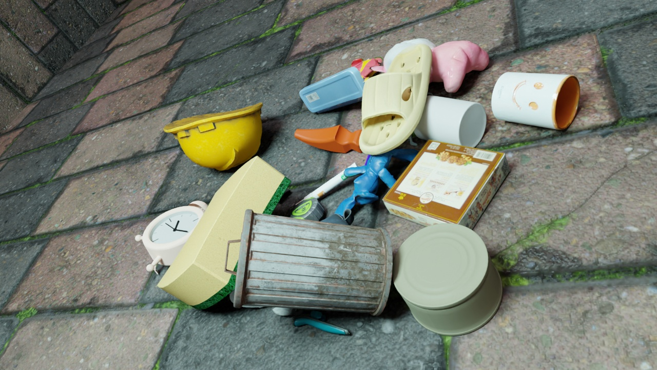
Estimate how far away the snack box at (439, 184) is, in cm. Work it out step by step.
Edges: (389, 188), (499, 188)
Actual size ≈ 17.3 cm
Apparent size = 499 - 389 = 110 px
Focal length ≈ 470 px
Distance = focal length * actual size / apparent size = 470 * 17.3 / 110 = 73.9 cm
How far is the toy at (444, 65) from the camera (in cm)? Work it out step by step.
Edges: (371, 68), (488, 57)
Actual size ≈ 23.7 cm
Apparent size = sqrt((488 - 371)^2 + (68 - 57)^2) = 118 px
Distance = focal length * actual size / apparent size = 470 * 23.7 / 118 = 94.4 cm
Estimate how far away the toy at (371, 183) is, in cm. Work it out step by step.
Edges: (340, 203), (415, 156)
Actual size ≈ 15.0 cm
Apparent size = sqrt((415 - 340)^2 + (203 - 156)^2) = 89 px
Distance = focal length * actual size / apparent size = 470 * 15.0 / 89 = 79.2 cm
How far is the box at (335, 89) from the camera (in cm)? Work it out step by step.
Edges: (305, 105), (364, 79)
Actual size ≈ 13.8 cm
Apparent size = sqrt((364 - 305)^2 + (105 - 79)^2) = 64 px
Distance = focal length * actual size / apparent size = 470 * 13.8 / 64 = 101.3 cm
